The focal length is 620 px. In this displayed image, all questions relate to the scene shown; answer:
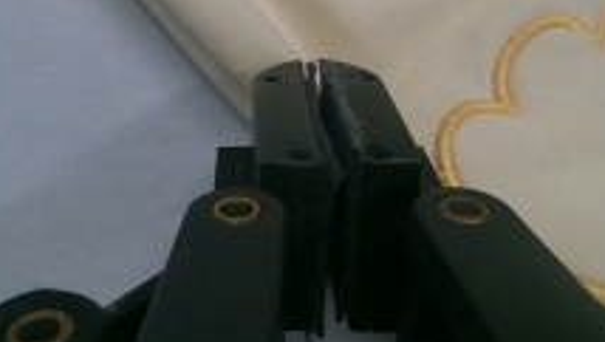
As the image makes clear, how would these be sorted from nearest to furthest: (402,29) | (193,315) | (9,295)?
(193,315) → (9,295) → (402,29)

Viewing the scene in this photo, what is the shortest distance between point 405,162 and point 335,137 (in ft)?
0.047

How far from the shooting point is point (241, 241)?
0.066 m

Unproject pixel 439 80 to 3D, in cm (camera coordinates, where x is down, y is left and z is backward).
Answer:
(-2.1, -3.1, -14.1)

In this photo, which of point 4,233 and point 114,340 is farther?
point 4,233

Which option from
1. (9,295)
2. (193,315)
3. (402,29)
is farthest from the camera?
(402,29)

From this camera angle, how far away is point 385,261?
0.263 ft

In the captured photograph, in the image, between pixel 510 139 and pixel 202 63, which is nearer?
pixel 202 63

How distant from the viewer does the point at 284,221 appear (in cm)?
6.9

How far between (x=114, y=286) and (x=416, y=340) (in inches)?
1.89

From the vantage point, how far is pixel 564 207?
140 mm

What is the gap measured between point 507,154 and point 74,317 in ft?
0.358

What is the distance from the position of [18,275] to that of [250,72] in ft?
0.163

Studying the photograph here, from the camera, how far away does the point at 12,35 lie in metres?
0.108

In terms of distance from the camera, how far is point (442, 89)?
0.141 meters

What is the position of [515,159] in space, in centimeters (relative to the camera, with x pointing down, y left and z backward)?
(-0.3, -4.7, -14.2)

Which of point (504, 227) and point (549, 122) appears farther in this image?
point (549, 122)

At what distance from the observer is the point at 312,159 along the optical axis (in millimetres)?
77

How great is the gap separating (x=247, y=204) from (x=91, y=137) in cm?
3.9

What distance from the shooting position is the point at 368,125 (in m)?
0.085

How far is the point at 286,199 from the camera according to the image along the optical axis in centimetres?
7.6

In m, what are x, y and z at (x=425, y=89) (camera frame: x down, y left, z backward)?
(-0.018, -0.027, -0.138)
